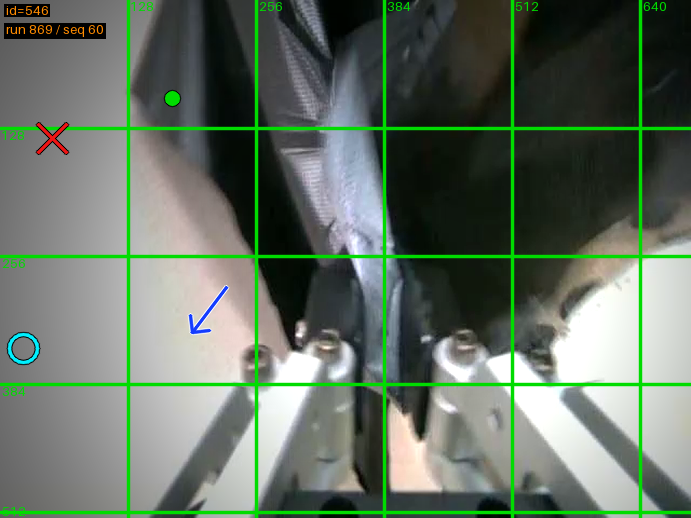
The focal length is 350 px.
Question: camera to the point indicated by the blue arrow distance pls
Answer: 7.9 in

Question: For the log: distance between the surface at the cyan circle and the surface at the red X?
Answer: 2.8 in

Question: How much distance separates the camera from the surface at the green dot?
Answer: 6.7 in

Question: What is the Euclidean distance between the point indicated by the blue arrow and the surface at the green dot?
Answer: 3.8 in

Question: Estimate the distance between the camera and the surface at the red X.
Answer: 6.1 in

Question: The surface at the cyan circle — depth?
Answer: 5.8 in

